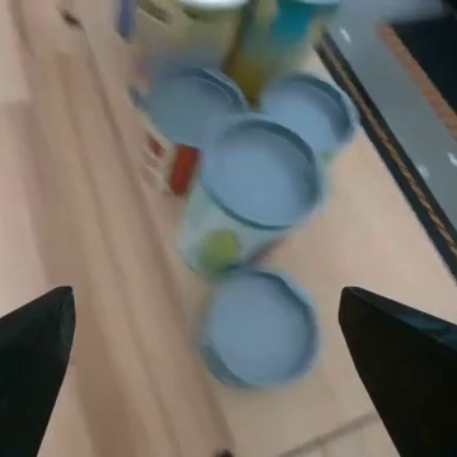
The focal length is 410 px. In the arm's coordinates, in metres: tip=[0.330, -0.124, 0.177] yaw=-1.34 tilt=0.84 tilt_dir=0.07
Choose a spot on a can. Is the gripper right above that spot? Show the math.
Can: pixel (258, 191)
Going straight down, the gripper lands at: (141, 383)
Error right in the image ≈ 0.041 m
Error up in the image ≈ 0.075 m
Image right, in the arm's axes = (cos(yaw), sin(yaw)) = (cos(-1.34), sin(-1.34)) = (0.229, -0.973)
Image up, in the arm's axes = (-sin(yaw), cos(yaw)) = (0.973, 0.229)
Move = error right · image right + error up · image up = 0.041 · (0.229, -0.973) + 0.075 · (0.973, 0.229) = (0.082, -0.023) m
Target = tip + move = (0.330, -0.124) + (0.082, -0.023) = (0.412, -0.147) m
Length of the move = √(0.082² + (-0.023)²) = 0.085 m
Lined up (within 0.02 m)? 0.085 ≥ 0.02, so no
